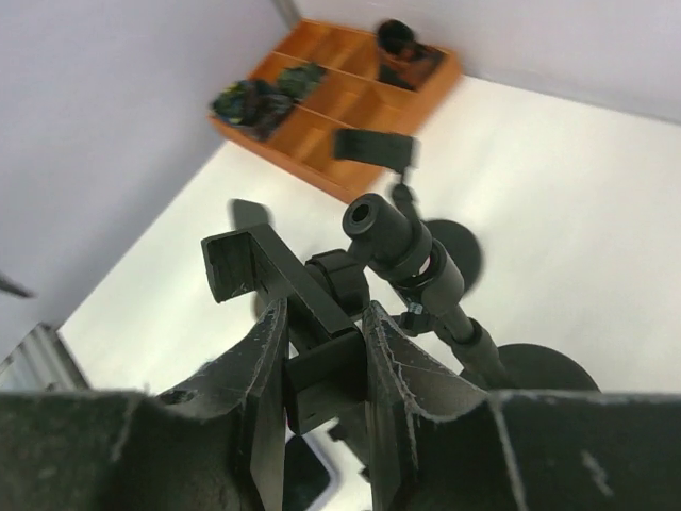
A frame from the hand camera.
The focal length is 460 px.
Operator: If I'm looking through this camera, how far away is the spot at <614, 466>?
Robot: 0.031 m
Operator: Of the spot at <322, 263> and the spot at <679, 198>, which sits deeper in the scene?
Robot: the spot at <679, 198>
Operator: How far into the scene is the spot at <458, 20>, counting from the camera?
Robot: 0.622 m
